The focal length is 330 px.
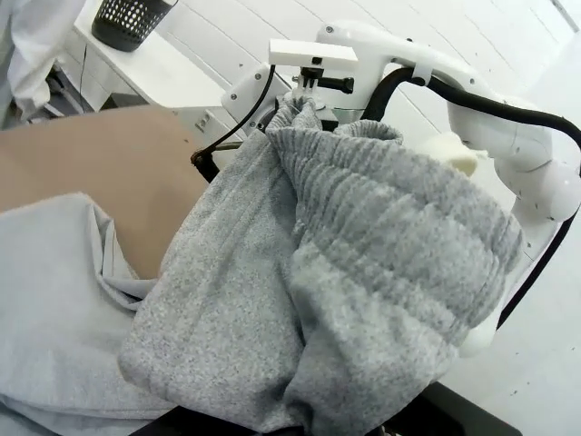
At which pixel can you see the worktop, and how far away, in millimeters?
(109, 173), 463 millimeters

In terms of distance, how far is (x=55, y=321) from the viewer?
0.260 meters

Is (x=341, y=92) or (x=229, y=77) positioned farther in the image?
(x=229, y=77)

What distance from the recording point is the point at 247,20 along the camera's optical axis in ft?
4.863

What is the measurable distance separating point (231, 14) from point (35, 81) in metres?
1.290

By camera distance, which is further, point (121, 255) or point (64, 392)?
point (121, 255)

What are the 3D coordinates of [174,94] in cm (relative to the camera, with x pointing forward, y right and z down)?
(89.3, -34.2, -38.4)

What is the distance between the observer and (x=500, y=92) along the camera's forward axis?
1.432m

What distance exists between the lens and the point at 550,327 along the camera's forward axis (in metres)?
1.699

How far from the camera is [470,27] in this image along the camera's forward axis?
4.377 feet

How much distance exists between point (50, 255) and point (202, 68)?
156.2cm

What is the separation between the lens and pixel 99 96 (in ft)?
5.845

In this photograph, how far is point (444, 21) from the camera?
1358 mm

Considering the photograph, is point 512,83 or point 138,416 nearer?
point 138,416

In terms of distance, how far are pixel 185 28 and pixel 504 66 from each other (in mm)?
1756

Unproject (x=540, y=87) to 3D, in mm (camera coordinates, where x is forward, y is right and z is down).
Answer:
(1355, 1430, -764)

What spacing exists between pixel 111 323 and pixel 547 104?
214.9cm

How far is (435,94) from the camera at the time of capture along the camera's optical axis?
59.28 inches
